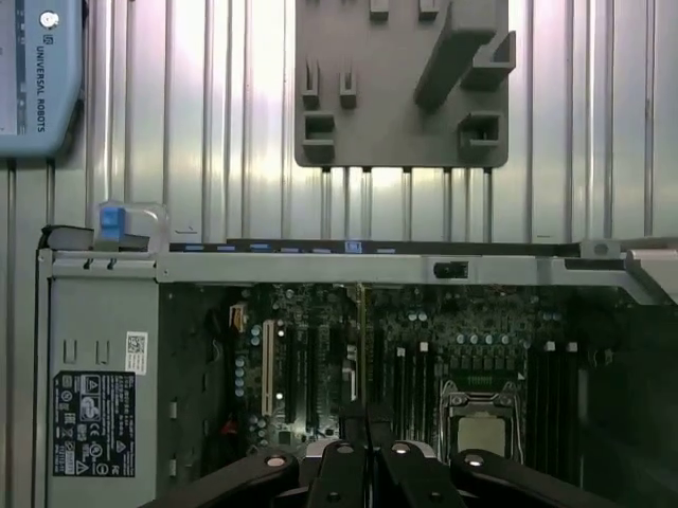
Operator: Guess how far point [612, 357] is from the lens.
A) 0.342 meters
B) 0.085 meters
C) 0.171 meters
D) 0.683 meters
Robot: A)
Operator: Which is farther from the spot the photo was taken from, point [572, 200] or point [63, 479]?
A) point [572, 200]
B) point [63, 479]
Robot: A)
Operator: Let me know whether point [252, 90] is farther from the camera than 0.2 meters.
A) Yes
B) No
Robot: A)
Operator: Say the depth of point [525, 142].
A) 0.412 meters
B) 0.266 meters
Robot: A)
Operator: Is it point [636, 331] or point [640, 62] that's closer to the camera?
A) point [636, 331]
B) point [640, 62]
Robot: A)
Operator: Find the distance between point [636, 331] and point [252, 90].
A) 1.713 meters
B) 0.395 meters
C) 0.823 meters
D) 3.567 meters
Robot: B)
